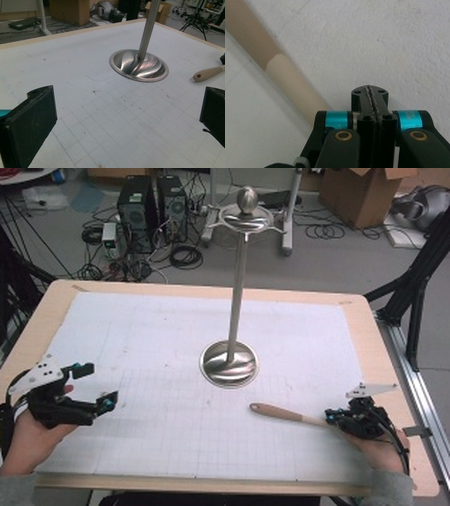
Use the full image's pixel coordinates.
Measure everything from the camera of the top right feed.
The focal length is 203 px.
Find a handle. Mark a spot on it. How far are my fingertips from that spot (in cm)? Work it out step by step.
Where the fingertips would meet: pixel (362, 107), depth ≈ 11.2 cm
Handle: pixel (261, 55), depth ≈ 12.9 cm
Forward = object depth - fingertip depth = 12.9 - 11.2 = 1.7 cm
Right of the fingertips ≈ -6.3 cm
Down from the fingertips ≈ -3.3 cm
Distance = sqrt(forward^2 + right^2 + down^2) = sqrt(1.7^2 + (-6.3)^2 + (-3.3)^2) = 7.3 cm
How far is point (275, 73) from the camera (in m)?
0.124
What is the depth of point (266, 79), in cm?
12.5
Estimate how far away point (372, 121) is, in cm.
7.4
